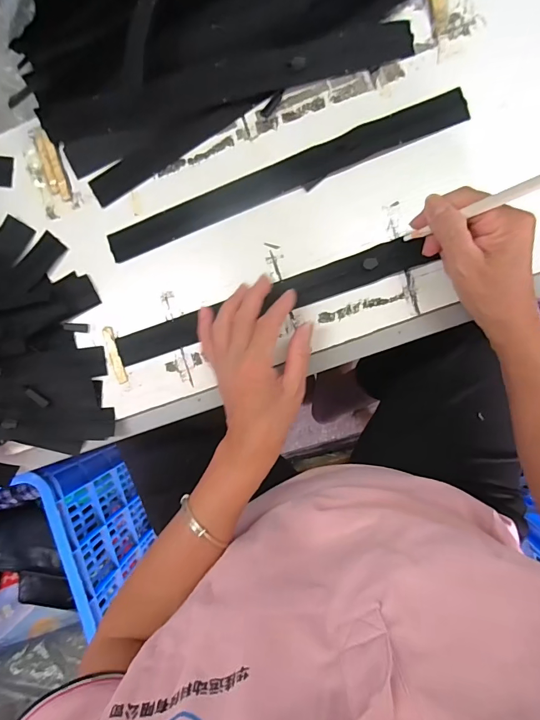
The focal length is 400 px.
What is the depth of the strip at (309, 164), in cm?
38.7
